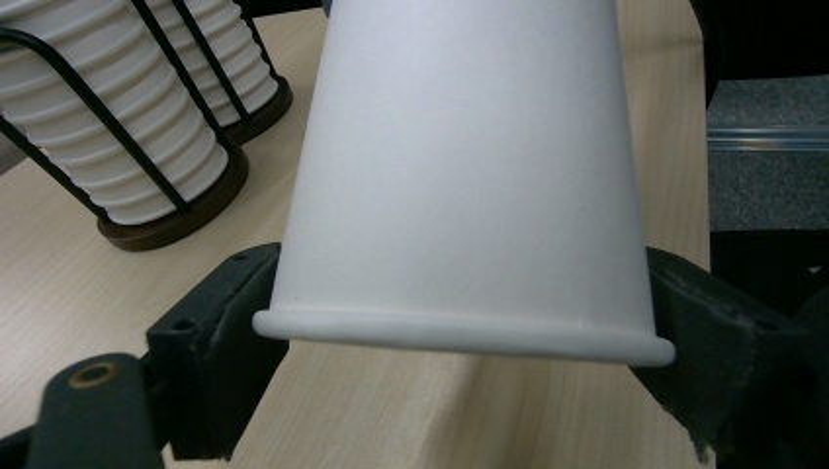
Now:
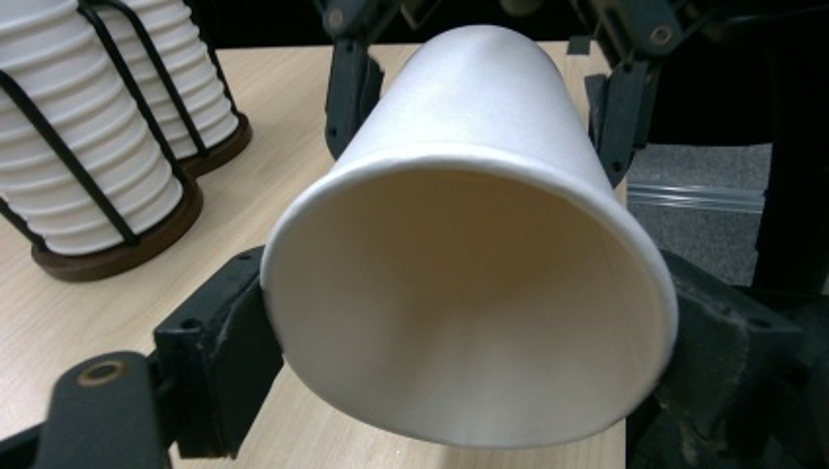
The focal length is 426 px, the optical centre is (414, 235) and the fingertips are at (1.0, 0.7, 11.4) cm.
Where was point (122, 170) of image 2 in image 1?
[167, 139]
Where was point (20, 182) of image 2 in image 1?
[77, 155]
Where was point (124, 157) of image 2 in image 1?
[168, 125]
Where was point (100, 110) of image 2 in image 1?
[141, 78]
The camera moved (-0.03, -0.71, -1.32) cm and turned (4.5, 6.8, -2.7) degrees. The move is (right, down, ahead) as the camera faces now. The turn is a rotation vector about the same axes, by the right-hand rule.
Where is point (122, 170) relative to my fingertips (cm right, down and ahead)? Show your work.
Match in image 1: (167, 139)
Lens distortion: small, but the shift is too small to rely on once the turn is undone
Depth by eye: about 24.4 cm
Right of the camera: about -16.9 cm
Down from the camera: about -3.7 cm
From the fingertips = (right, down, depth) - fingertips = (-16.9, -3.7, 24.4) - (1.0, 0.7, 11.4) = (-17.9, -4.4, 13.0) cm
Is that point where the fingertips would close? no
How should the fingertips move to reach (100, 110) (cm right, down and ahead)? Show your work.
Match in image 1: (141, 78)
Lens distortion: small
Corrected for the turn = (141, 78) rotated by (-4.5, -6.8, 2.7) degrees = (80, 89)
Disparity in y = 89 - 110 = -21 px
Pixels from centre = 89 - 235 = -146 px
Depth = (focal length * move down - pixels from centre * move ahead) / disparity = (426 * (-0.71) - (-146) * (-1.32)) / (-21) = (-302.46 - 192.72) / (-21) = -495.18 / (-21) = 23.6 cm
Right of the camera: about -17.6 cm
Down from the camera: about -7.0 cm
From the fingertips = (right, down, depth) - fingertips = (-17.6, -7.0, 23.6) - (1.0, 0.7, 11.4) = (-18.6, -7.7, 12.2) cm
Is that point where the fingertips would close? no
